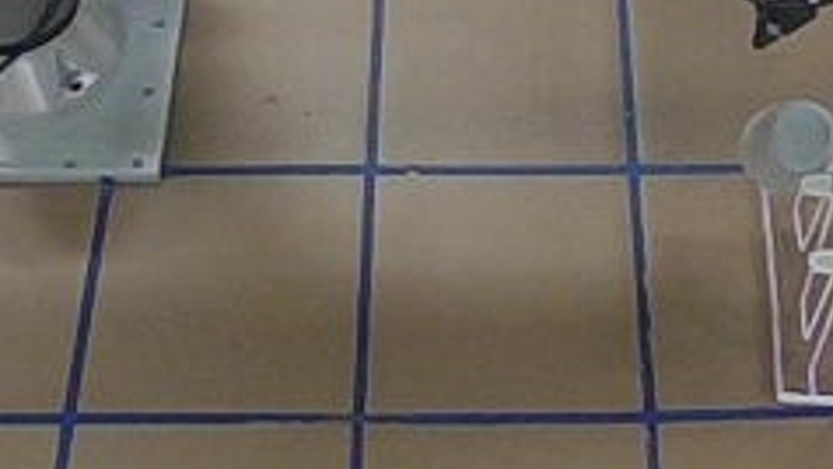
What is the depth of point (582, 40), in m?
1.249
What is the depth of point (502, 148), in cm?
118.8
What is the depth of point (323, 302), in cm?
111.3
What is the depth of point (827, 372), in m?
1.075
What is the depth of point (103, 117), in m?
1.191
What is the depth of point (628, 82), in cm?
122.5
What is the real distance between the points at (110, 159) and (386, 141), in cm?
25.1
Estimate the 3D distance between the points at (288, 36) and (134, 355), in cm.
35.5
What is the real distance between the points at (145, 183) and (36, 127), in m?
0.114
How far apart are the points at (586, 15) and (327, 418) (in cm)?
47.6
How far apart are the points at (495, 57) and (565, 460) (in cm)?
40.8
